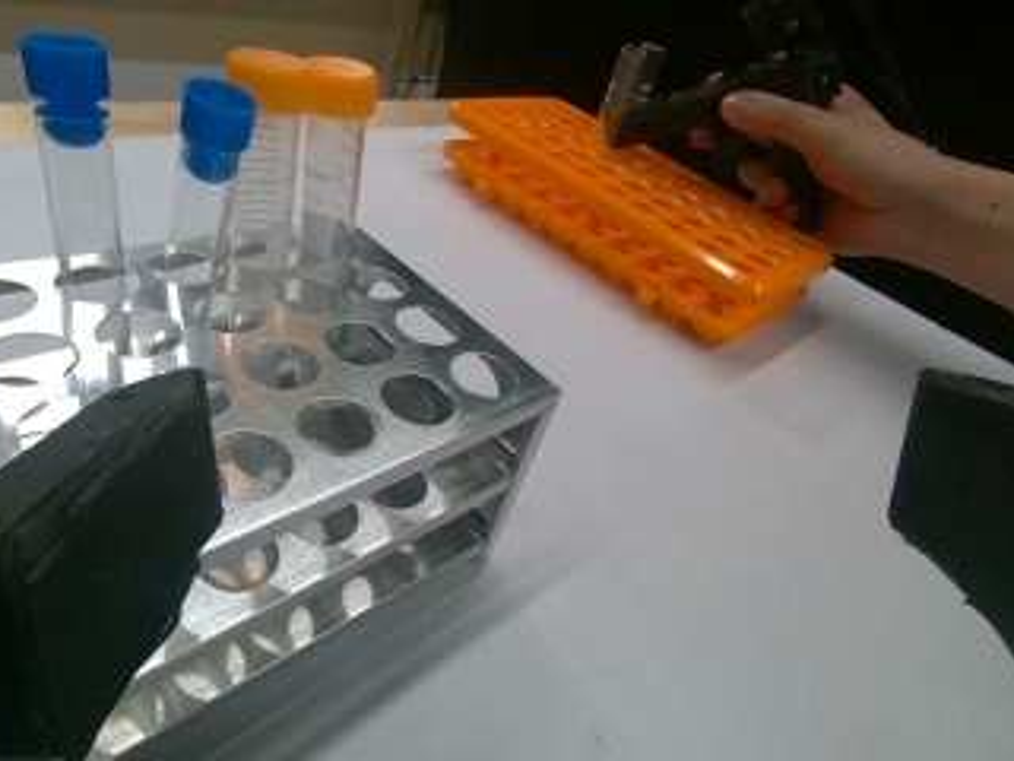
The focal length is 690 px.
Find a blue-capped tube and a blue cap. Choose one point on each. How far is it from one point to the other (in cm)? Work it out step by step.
Blue-capped tube: pixel (64, 55), depth ≈ 13.7 cm
Blue cap: pixel (217, 118), depth ≈ 15.2 cm
Gap across the image ≈ 2.6 cm
Depth gap = 15.2 - 13.7 = 1.5 cm
Total distance = √(gap across the image² + depth gap²) = √(2.6² + 1.5²) = 3.0 cm
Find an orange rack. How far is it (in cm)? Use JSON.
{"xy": [711, 261], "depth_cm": 36.7}
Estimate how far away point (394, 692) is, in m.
0.19
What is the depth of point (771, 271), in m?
0.38
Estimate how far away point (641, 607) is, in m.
0.23
